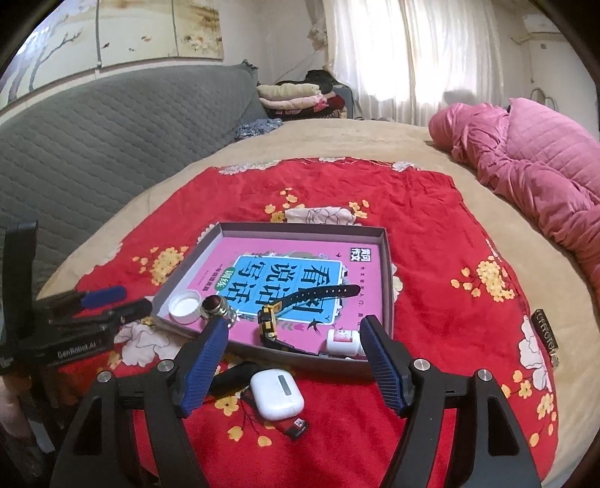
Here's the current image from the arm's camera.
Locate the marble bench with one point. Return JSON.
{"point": null}
Depth to the white earbud case, please. Report lengths in millimetres. A rough figure will do. Return JSON.
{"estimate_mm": 190}
Does this frame include the small white bottle? Return JSON.
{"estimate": true}
What is the distance between the point at (125,203) and the point at (491,290), measured point to point, in millimetres? A rough figure will do. Return JSON.
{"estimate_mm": 1047}
Which one is less deep in the scene, the point at (323,391) or the point at (302,226)? Return JSON.
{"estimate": "point at (323,391)"}
What's the z-distance of the pink book located at (359,300) from the camera, in millimetres? A rough figure will do. Return JSON.
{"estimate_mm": 280}
